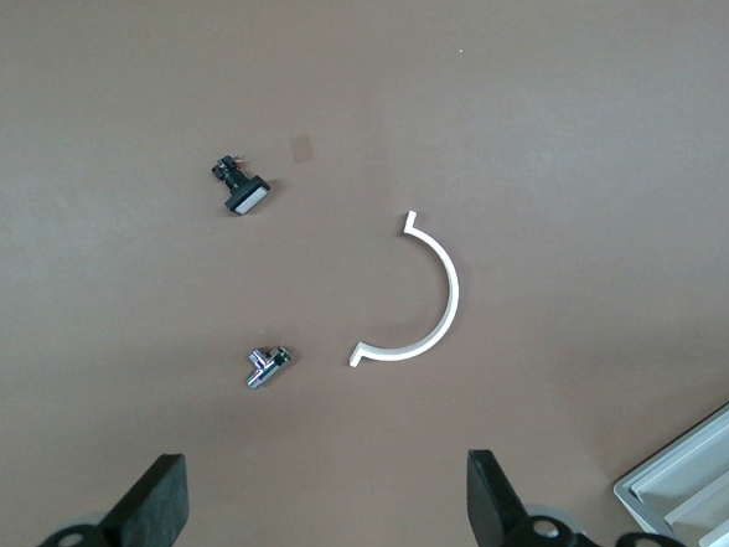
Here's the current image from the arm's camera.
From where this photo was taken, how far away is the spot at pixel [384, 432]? It's about 58.5 centimetres away.
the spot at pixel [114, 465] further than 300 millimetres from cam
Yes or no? yes
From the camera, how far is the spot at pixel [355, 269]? The depth is 57.1 centimetres.
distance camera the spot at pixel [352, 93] The spot at pixel [352, 93] sits about 55.7 centimetres away.
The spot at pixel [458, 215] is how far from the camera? I'd estimate 56.6 centimetres.
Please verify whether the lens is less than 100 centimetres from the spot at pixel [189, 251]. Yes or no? yes
